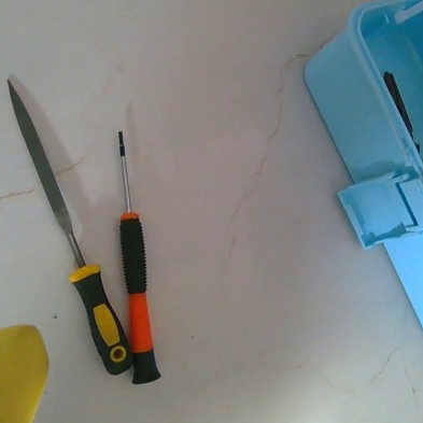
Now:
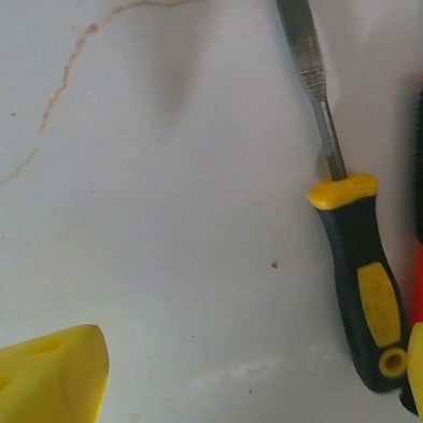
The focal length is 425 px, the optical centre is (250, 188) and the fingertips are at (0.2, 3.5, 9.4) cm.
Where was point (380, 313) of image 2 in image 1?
[107, 328]
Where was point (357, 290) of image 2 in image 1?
[94, 318]
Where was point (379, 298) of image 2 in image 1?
[106, 321]
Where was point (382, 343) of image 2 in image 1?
[110, 344]
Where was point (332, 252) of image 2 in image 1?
[84, 304]
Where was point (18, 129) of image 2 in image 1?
out of view
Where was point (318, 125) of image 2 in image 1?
[70, 245]
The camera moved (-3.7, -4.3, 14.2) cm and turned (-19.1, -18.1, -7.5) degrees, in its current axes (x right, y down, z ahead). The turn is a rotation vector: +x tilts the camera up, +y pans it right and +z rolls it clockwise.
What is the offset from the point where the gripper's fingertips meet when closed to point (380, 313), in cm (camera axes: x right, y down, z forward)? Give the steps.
Same point in image 1: (107, 328)
Lens distortion: small
Without the rotation = (107, 328) rotated by (19.1, 18.1, 7.5) degrees = (244, 168)
Disparity in y = 168 - 313 = -145 px
Pixels from centre = 168 - 188 = -20 px
Depth = (focal length × move down - pixels from centre × move ahead) / disparity = (425 × (-4.3) - (-20) × 14.2) / (-145) = (-1827.5 - (-284)) / (-145) = -1543.5 / (-145) = 10.6 cm
Right of the camera = (x - centre x) × depth / focal length = (380 - 250) × 10.6 / 425 = 3.2 cm
Down from the camera = (y - centre y) × depth / focal length = (313 - 188) × 10.6 / 425 = 3.1 cm
Offset = (right, down, depth) - fingertips = (3.2, 3.1, 10.6) - (0.2, 3.5, 9.4) = (3.0, -0.4, 1.2) cm
Between the fingers? maybe
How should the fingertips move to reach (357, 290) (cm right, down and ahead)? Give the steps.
Same point in image 1: (94, 318)
Lens distortion: small
Without the rotation = (94, 318) rotated by (19.1, 18.1, 7.5) degrees = (233, 158)
Disparity in y = 158 - 290 = -132 px
Pixels from centre = 158 - 188 = -30 px
Depth = (focal length × move down - pixels from centre × move ahead) / disparity = (425 × (-4.3) - (-30) × 14.2) / (-132) = (-1827.5 - (-426)) / (-132) = -1401.5 / (-132) = 10.6 cm
Right of the camera = (x - centre x) × depth / focal length = (357 - 250) × 10.6 / 425 = 2.7 cm
Down from the camera = (y - centre y) × depth / focal length = (290 - 188) × 10.6 / 425 = 2.5 cm
Offset = (right, down, depth) - fingertips = (2.7, 2.5, 10.6) - (0.2, 3.5, 9.4) = (2.5, -1.0, 1.2) cm
Between the fingers? no
